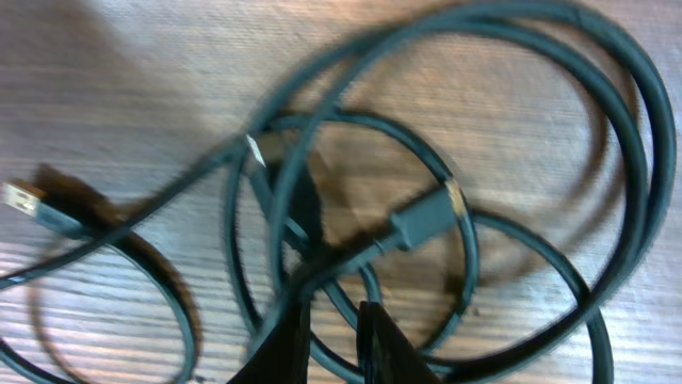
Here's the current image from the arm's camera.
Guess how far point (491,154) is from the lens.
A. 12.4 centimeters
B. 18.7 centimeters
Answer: A.
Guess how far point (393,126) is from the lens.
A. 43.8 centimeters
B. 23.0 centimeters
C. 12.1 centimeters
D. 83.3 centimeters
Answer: C.
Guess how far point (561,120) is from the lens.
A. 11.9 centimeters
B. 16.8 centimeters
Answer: A.
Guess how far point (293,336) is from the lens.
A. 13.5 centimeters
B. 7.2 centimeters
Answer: B.
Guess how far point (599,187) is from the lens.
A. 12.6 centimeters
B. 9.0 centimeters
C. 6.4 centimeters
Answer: A.
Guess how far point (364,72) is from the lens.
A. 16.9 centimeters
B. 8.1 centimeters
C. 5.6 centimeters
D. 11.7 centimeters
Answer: D.
